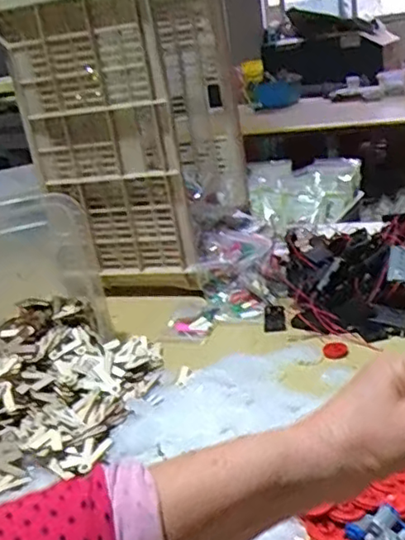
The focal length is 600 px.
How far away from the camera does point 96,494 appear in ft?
0.974

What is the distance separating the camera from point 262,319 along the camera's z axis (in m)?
0.880

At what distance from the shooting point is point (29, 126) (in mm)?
981

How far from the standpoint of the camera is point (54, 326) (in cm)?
84.0

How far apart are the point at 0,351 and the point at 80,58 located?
452 mm

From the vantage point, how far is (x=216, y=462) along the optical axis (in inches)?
12.28

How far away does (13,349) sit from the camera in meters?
0.809

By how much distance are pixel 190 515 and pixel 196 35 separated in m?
1.024

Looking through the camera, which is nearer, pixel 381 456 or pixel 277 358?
pixel 381 456

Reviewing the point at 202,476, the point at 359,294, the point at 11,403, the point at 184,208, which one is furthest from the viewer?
the point at 184,208

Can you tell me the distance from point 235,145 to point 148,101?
1.156 ft

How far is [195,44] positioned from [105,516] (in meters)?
1.041

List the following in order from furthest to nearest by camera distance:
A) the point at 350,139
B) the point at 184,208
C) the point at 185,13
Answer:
the point at 350,139 → the point at 185,13 → the point at 184,208

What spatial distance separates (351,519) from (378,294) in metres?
0.362

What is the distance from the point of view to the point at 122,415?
0.674m

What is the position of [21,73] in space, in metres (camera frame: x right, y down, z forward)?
(-0.275, -0.300, 0.936)

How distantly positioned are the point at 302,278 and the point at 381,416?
0.590 m

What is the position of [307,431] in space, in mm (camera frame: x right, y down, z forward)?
(57, 87, 321)

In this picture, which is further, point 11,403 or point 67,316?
point 67,316

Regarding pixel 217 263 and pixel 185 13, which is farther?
pixel 185 13

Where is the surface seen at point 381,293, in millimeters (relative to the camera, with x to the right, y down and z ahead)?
(238, 32, 785)

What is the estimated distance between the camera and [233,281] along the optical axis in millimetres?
948

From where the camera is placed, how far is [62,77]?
947mm
